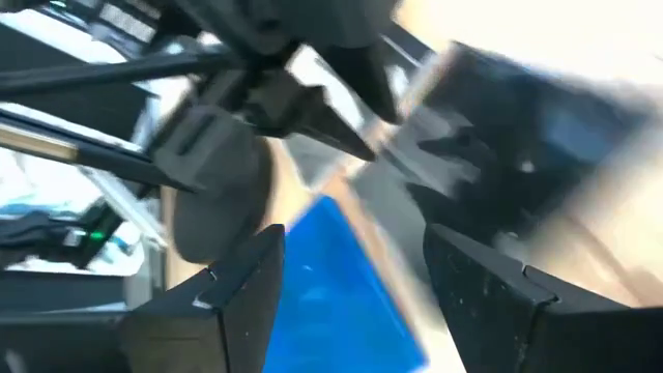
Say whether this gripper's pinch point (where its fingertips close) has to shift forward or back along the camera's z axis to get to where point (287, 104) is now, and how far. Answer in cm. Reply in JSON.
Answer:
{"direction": "forward", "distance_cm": 4.4}

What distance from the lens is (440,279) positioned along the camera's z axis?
0.09 m

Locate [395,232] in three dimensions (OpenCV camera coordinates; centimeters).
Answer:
(4.4, 3.1, 23.0)

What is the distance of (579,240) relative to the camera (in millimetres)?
164

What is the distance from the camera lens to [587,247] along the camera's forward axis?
16.2 cm

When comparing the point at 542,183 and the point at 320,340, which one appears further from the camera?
the point at 320,340

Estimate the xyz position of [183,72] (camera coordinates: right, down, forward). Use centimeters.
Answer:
(-16.6, -13.1, 38.0)

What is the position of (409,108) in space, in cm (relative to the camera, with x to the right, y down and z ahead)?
(5.9, -5.9, 25.0)

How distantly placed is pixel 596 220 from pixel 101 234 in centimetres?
68.3

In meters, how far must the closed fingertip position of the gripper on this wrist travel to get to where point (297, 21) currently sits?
0.10

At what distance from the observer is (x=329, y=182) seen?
11.06 inches

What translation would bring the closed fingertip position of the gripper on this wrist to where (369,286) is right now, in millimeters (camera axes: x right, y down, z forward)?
(16, 49, 121)

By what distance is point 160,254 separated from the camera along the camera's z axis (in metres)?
0.44

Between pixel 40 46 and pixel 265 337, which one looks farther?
pixel 40 46

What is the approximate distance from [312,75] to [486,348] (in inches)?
11.90

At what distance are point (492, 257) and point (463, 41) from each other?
205 millimetres

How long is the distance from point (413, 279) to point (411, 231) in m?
0.03

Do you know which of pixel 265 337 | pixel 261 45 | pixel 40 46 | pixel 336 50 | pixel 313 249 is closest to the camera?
pixel 265 337

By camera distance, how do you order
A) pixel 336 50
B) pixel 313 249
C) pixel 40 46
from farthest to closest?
1. pixel 40 46
2. pixel 313 249
3. pixel 336 50

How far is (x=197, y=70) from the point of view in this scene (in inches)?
15.16

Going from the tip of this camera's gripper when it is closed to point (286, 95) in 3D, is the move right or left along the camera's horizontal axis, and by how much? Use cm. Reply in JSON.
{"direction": "left", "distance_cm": 3.0}

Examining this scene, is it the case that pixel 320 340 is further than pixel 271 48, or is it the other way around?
pixel 320 340

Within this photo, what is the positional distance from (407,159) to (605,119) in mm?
111

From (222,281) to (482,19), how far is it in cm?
24.7

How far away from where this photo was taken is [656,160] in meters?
0.15

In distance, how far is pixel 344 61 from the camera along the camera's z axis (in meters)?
0.20

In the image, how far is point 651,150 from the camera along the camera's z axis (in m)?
0.16
